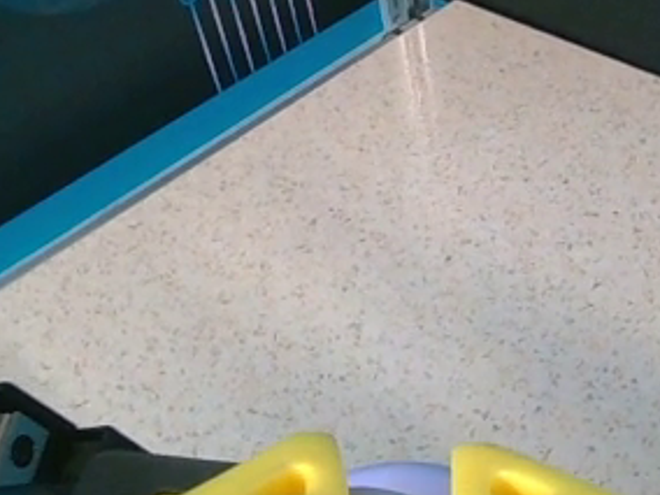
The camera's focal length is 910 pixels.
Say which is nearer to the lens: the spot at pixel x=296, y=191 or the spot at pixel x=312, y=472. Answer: The spot at pixel x=312, y=472
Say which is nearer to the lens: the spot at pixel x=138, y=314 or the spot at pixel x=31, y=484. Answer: The spot at pixel x=31, y=484
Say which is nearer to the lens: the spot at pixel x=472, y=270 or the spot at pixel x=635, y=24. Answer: The spot at pixel x=472, y=270
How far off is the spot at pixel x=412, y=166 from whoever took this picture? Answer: Approx. 664mm
